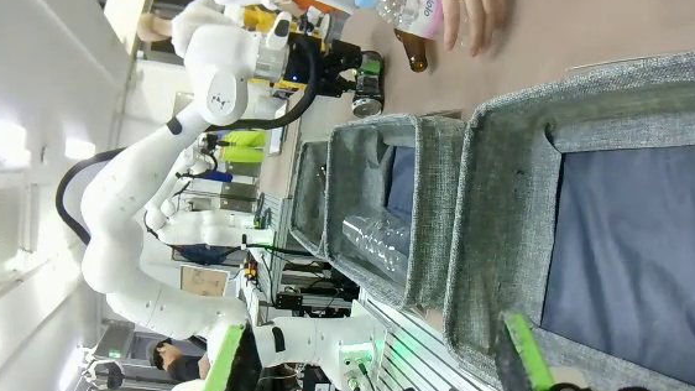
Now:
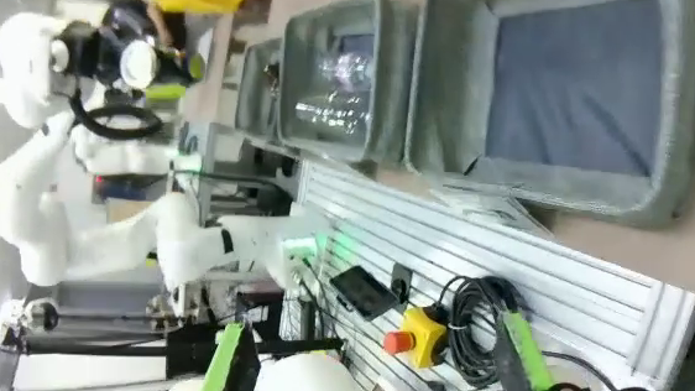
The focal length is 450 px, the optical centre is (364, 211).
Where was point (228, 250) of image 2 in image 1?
[279, 349]
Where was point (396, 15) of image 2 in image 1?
[440, 142]
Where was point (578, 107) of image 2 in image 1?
[651, 284]
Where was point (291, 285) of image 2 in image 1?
[346, 389]
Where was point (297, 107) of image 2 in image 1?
[344, 224]
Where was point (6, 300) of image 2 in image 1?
[76, 350]
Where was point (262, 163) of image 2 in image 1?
hidden
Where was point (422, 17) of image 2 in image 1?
[466, 157]
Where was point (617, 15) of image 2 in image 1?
out of view
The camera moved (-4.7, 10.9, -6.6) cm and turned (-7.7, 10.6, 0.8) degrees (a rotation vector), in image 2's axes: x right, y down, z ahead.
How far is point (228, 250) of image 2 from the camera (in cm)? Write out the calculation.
In image 1: (279, 349)
Lens distortion: too large to triangulate
Depth ≈ 106.0 cm
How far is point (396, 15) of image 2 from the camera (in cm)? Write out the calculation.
In image 1: (440, 142)
Lens distortion: too large to triangulate
Depth ≈ 52.7 cm
